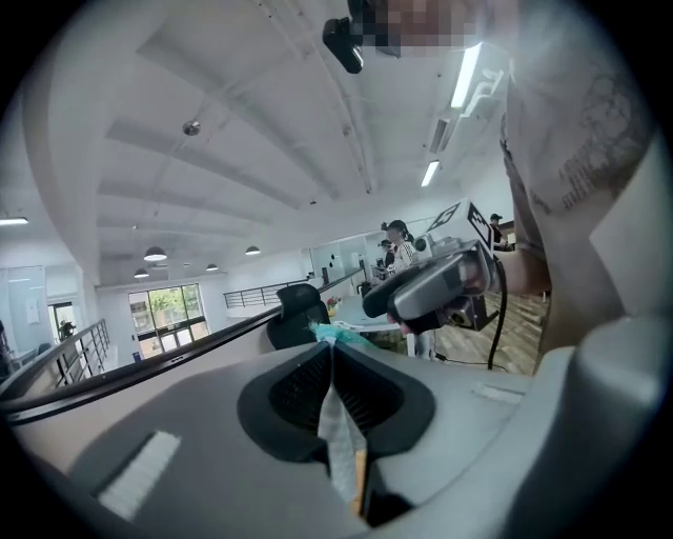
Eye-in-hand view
Determine whether the point at <197, 182> is located at a distance greater than 700 centimeters from the camera.

No.

Is the point at <246, 202> less than 300 centimeters out from the lens?

No.

distance from camera to the point at <236, 207>?

Around 457 centimeters.

Of the two, the point at <268, 178> and the point at <259, 153>, which is closest to the camera?

The point at <259, 153>.

How far back from the lens is the point at <297, 193>?

Around 475 centimeters.

Compute the depth of the point at <191, 217> in camera coordinates.

Around 397 centimeters.

What's the length of the vector from the point at <197, 182> to the point at <268, 178>?

Around 183 centimeters.

What's the straight distance from the point at <246, 202> over to the point at <259, 153>?

Around 213 centimeters.

